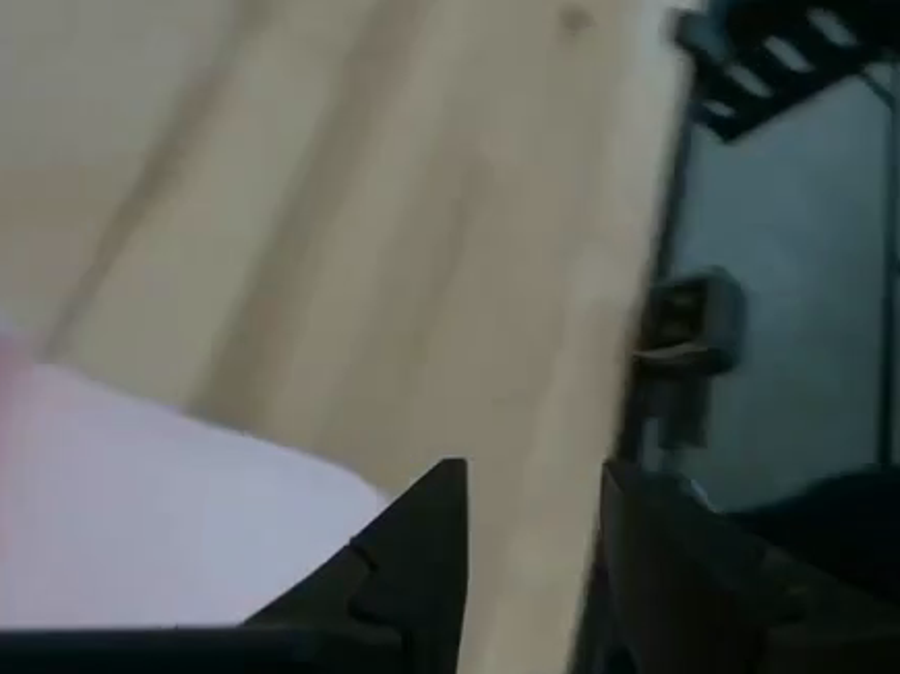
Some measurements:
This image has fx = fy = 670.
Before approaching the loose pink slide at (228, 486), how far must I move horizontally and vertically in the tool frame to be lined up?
You'd move 88 millimetres to the left and 46 millimetres down.
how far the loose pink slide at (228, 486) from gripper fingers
The gap is 131 millimetres.
